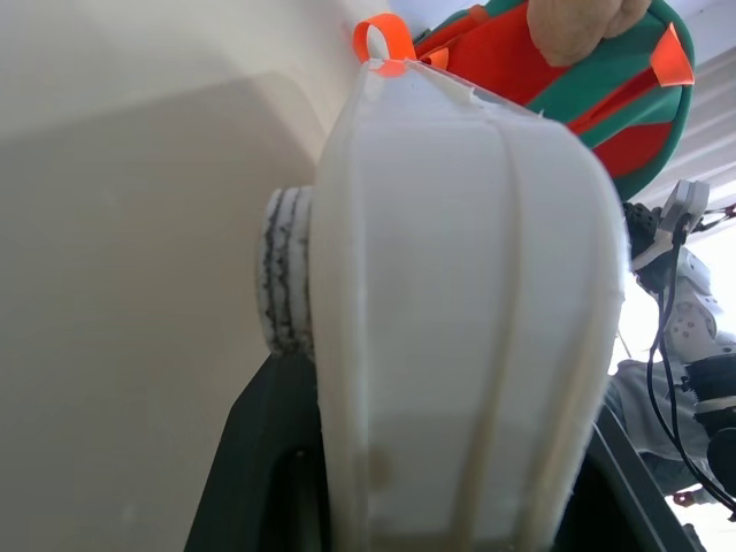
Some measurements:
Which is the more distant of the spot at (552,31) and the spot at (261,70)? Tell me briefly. That would be the spot at (552,31).
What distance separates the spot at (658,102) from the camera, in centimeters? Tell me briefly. Roughly 33.1 cm from the viewpoint.
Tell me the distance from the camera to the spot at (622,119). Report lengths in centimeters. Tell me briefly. About 33.8 cm.
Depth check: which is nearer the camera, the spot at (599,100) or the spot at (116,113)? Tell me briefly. The spot at (116,113) is nearer the lens.
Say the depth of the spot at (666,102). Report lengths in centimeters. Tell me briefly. Estimated at 33.4 cm.
